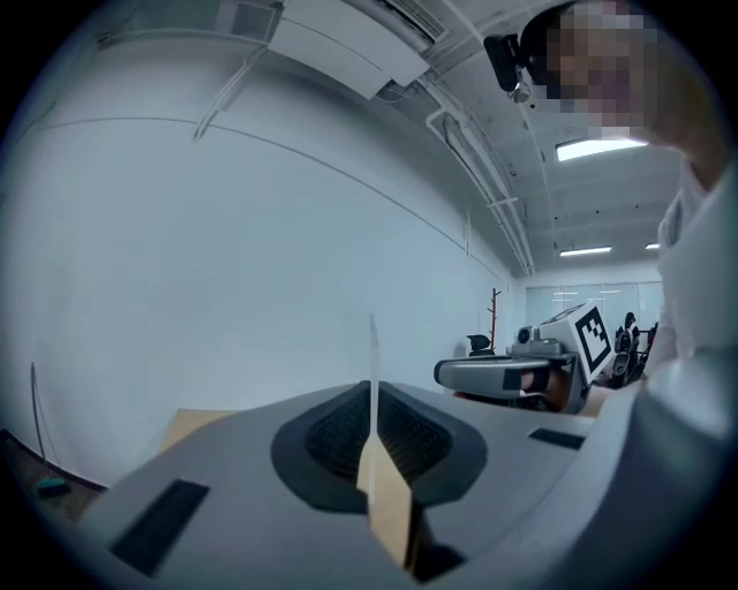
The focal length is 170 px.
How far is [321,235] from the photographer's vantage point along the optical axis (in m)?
0.851

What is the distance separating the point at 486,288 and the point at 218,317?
9.625 feet

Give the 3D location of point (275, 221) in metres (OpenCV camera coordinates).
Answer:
(-0.438, -0.341, 0.711)

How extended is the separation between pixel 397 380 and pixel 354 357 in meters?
0.436

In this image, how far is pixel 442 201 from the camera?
1.600 m

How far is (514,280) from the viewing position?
12.476ft

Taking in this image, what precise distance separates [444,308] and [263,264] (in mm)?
1471

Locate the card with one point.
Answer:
[373,357]

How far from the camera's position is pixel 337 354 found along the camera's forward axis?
0.902 meters

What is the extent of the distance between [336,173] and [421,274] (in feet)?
3.077

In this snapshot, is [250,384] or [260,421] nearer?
[260,421]

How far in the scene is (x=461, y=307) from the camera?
178.7cm

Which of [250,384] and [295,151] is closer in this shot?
[250,384]

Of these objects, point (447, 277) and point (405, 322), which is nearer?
point (405, 322)

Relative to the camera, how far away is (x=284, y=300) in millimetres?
746

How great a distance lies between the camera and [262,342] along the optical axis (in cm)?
68.0

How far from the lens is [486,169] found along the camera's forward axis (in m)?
1.352

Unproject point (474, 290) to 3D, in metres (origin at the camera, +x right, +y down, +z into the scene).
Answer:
(1.329, -0.057, 2.021)
